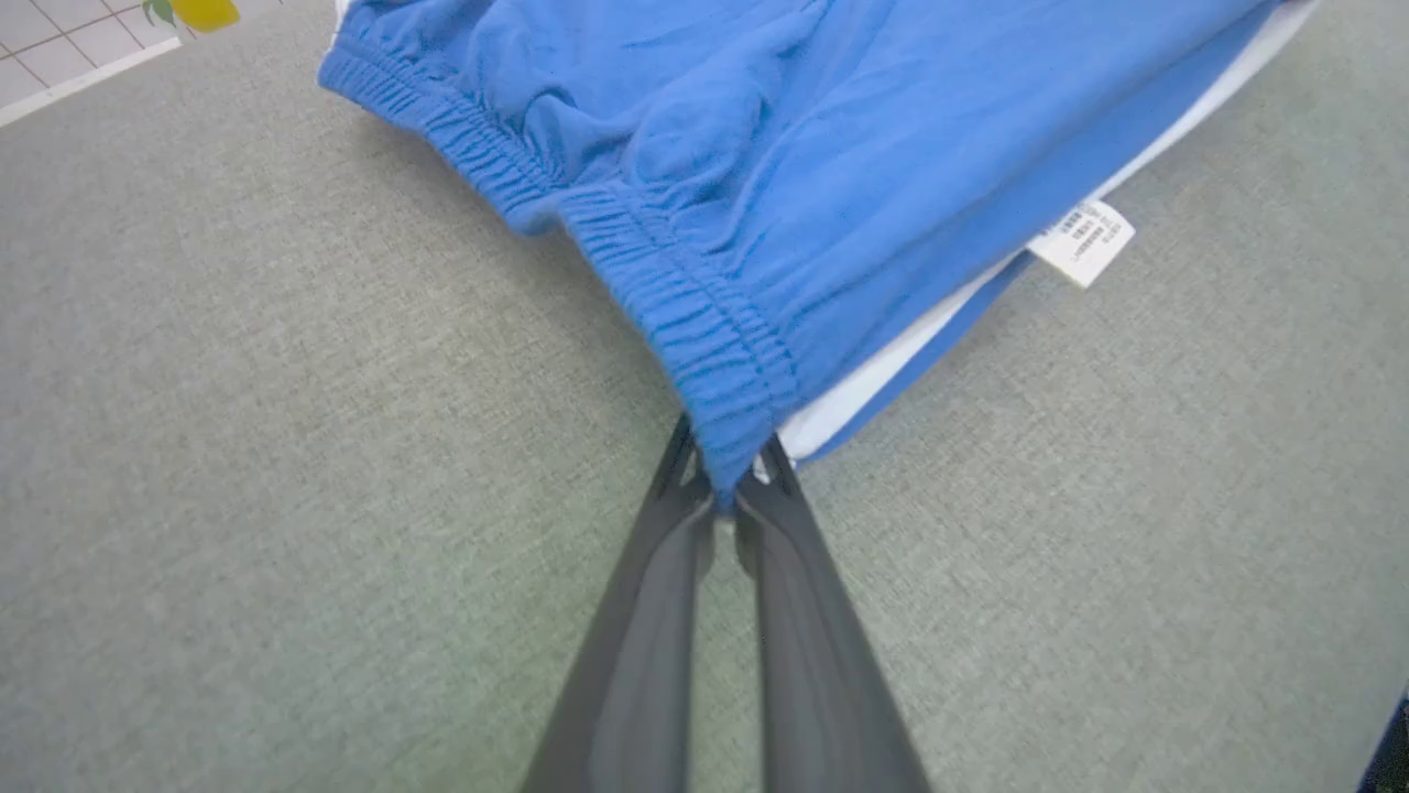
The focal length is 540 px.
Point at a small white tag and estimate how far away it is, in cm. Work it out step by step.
Location: (1079, 246)
Edge pixels: (1062, 220), (1109, 263)
Size in the image = sqrt((1109 - 1062)^2 + (263 - 220)^2) = 64 px
True size: about 1.5 cm
Depth = focal length * true size / size in the image = 540 * 1.5 / 64 = 12.7 cm
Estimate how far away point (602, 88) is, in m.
0.152
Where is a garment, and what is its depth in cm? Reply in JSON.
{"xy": [795, 158], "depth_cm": 12.9}
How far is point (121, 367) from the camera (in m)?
0.139
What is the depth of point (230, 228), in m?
0.159
